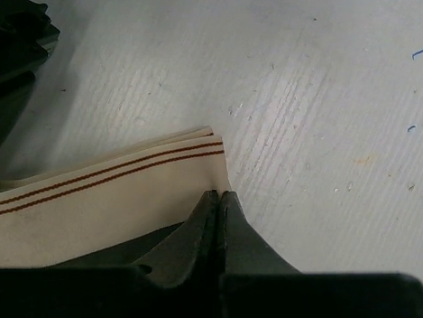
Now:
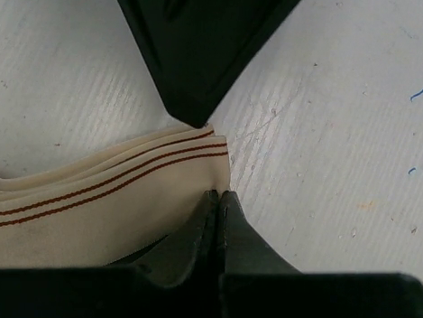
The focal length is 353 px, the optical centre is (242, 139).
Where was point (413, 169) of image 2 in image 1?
[413, 127]
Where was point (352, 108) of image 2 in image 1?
[351, 64]
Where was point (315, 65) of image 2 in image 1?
[314, 20]
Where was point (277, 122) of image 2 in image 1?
[275, 75]
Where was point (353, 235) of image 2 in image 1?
[348, 189]
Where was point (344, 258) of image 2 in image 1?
[339, 211]
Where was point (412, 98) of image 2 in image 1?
[414, 56]
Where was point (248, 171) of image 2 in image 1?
[245, 121]
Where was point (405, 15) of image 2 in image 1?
out of view
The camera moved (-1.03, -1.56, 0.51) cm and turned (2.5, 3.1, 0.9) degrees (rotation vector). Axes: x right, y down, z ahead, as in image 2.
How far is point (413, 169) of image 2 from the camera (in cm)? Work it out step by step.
Match in image 1: (413, 127)
Lens distortion: small
With the camera's turn undone = (413, 127) rotated by (-2.5, -3.1, -0.9) degrees = (390, 140)
Shift in y = 140 - 169 = -29 px
Pixels from centre = 140 - 139 = 1 px
Depth = (focal length × move down - pixels from centre × move ahead) / shift = (353 × (-1.56) - 1 × 0.51) / (-29) = (-550.68 - 0.51) / (-29) = -551.19 / (-29) = 19.0 cm
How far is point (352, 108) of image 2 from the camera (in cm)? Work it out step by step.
Match in image 1: (351, 64)
Lens distortion: small
With the camera's turn undone = (351, 64) rotated by (-2.5, -3.1, -0.9) degrees = (329, 79)
Shift in y = 79 - 108 = -29 px
Pixels from centre = 79 - 139 = -60 px
Depth = (focal length × move down - pixels from centre × move ahead) / shift = (353 × (-1.56) - (-60) × 0.51) / (-29) = (-550.68 - (-30.6)) / (-29) = -520.08 / (-29) = 17.9 cm
